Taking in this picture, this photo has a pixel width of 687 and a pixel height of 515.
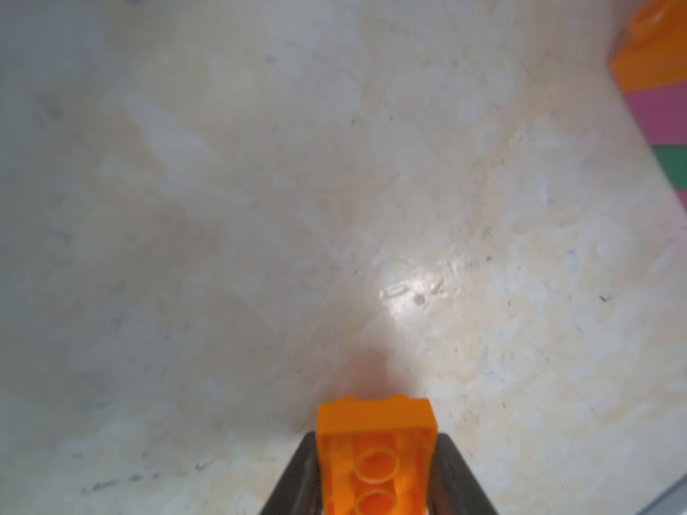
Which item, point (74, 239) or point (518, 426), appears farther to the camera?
point (518, 426)

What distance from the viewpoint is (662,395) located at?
0.386 feet

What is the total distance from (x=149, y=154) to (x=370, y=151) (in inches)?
1.94

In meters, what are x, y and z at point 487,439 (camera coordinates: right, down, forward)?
(0.056, 0.066, 0.109)

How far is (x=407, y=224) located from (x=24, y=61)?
83mm

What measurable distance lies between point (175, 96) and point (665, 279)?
160mm

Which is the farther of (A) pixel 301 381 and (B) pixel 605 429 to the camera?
(B) pixel 605 429

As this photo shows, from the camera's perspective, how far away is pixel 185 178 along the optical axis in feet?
0.237

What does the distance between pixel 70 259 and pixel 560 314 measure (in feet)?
0.460

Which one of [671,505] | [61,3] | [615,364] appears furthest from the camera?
[671,505]

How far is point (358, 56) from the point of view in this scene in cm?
6.9

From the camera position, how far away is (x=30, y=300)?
2.97 inches

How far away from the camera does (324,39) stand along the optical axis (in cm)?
6.8

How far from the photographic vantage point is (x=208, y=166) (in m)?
0.072

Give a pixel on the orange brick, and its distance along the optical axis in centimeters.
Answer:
[376, 420], 7.7 centimeters

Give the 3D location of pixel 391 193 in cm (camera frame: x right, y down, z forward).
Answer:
(1.3, -1.5, 7.9)

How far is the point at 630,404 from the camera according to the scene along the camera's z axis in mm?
116

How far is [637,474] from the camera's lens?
0.132m
